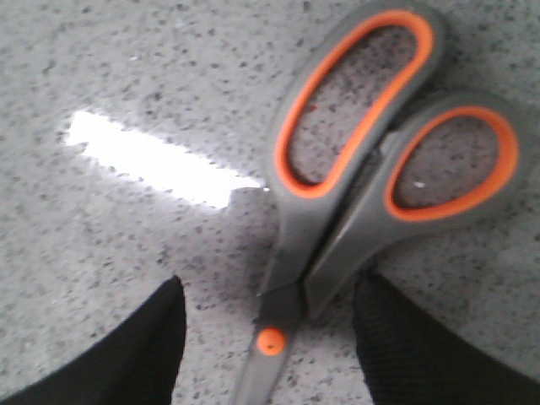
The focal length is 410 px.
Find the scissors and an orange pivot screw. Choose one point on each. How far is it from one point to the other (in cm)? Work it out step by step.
Scissors: at (337, 185), depth ≈ 13.6 cm
Orange pivot screw: at (270, 341), depth ≈ 14.6 cm
Offset across the image ≈ 5.9 cm
Depth offset = 14.6 − 13.6 = 1.0 cm
Total distance = √(offset across the image² + depth offset²) = √(5.9² + 1.0²) = 6.0 cm
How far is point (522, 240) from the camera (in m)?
0.143
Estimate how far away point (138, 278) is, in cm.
16.0
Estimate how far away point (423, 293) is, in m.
0.149
